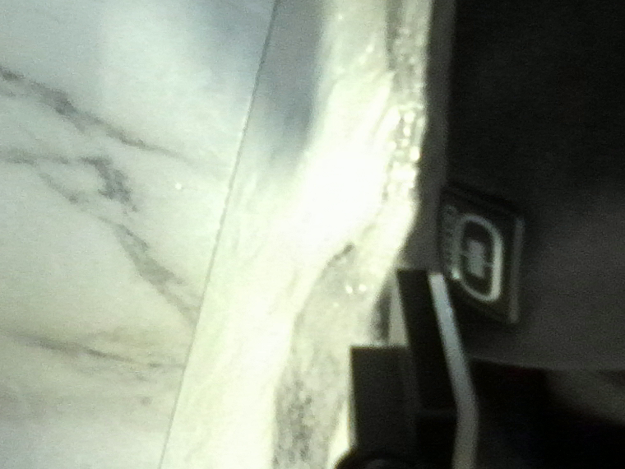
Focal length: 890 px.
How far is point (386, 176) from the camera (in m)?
0.176
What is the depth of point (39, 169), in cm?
17.7
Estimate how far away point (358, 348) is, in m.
0.133
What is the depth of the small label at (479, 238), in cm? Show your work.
Actual span ≈ 2.1 cm
Opposite edges: (475, 308), (482, 197)
Span in the image = √((482 − 475)² + (308 − 197)²) = 111 px
Depth = focal length × actual span ÷ span in the image = 890 × 2.1 ÷ 111 = 16.8 cm
